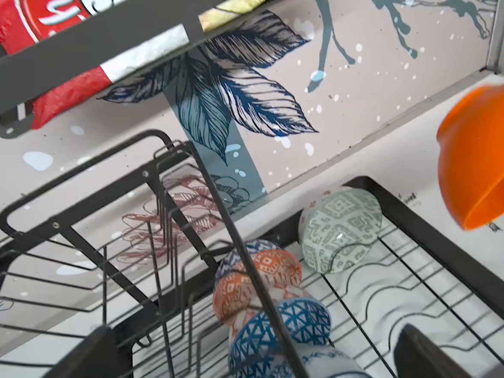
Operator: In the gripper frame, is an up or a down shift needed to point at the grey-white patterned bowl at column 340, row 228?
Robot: Down.
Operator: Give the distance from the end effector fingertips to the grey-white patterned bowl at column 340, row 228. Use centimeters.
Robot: 35.5 centimeters.
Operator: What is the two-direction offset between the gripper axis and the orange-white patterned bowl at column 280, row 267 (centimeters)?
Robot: Right: 3.7 centimeters, down: 15.5 centimeters.
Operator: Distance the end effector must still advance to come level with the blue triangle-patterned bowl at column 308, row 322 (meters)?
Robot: 0.137 meters.
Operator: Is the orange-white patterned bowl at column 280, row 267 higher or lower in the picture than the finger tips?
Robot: Higher.
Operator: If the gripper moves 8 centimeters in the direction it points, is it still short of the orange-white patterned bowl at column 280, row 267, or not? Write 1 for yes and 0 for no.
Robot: 1
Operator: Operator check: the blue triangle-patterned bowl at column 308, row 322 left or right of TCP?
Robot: Right.
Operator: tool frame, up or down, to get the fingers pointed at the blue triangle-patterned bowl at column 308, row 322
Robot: Down.
